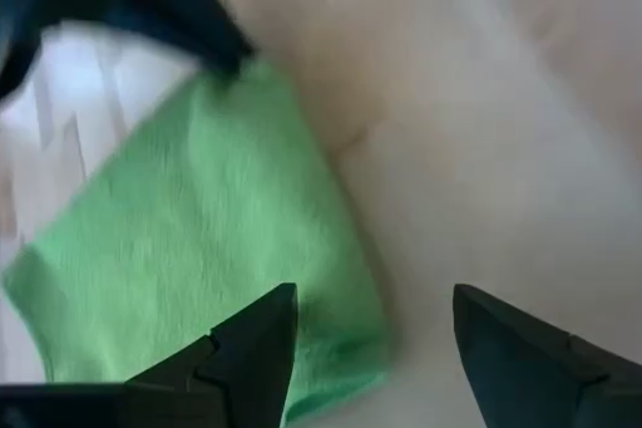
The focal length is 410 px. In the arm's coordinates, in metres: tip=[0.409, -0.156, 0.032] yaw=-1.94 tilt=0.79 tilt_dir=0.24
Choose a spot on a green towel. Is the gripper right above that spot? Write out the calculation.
Green towel: pixel (207, 219)
Where the gripper would land: (402, 305)
Gap right in the image ~ -0.079 m
Gap up in the image ~ 0.037 m
Image right, in the arm's axes = (cos(yaw), sin(yaw)) = (cos(-1.94), sin(-1.94)) = (-0.361, -0.933)
Image up, in the arm's axes = (-sin(yaw), cos(yaw)) = (0.933, -0.361)
Move = gap right * image right + gap up * image up = -0.079 * (-0.361, -0.933) + 0.037 * (0.933, -0.361) = (0.063, 0.060) m
Target = tip + move = (0.409, -0.156) + (0.063, 0.060) = (0.472, -0.096) m
Distance to move = sqrt(0.063**2 + 0.060**2) = 0.087 m
Lined up (within 0.02 m)? 0.087 >= 0.02, so no
